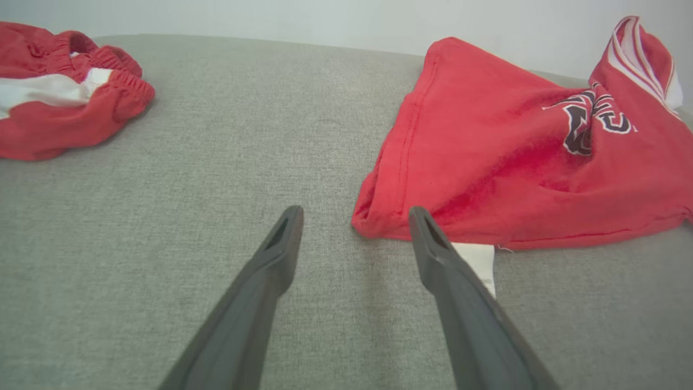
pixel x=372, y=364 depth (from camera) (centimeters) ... 12
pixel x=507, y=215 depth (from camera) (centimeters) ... 15
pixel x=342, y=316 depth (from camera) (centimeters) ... 13
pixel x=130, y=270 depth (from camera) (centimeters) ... 13
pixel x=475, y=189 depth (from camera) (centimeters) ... 16
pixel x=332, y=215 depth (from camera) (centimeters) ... 16
